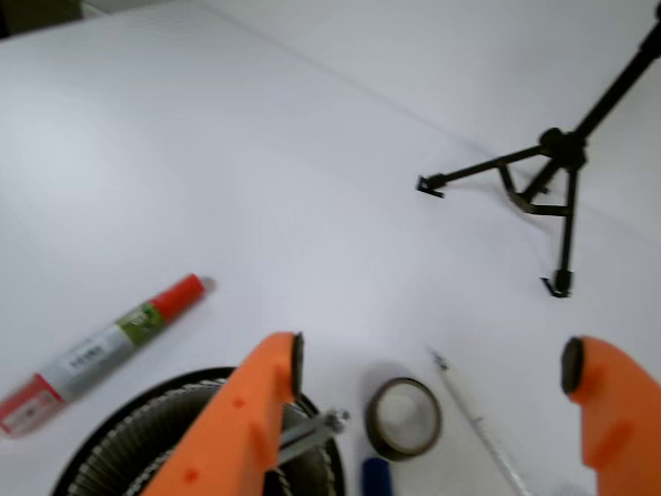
Camera distance of pixel column 478, row 426? I need it in m.
Answer: 0.257 metres
What's the straight distance from pixel column 478, row 426 over to pixel column 491, row 41? I need it in m.
Answer: 0.393 metres
Pixel column 516, row 342 further away than pixel column 110, row 341?
Answer: yep
Say the depth of pixel column 491, row 41. I need it in m.
Answer: 0.414 metres
Can you tell how far pixel column 377, row 21 is from the camera? I need it in m.
Answer: 0.467 metres
Less than 0.75 metres between the lens and pixel column 420, row 17?
Answer: yep
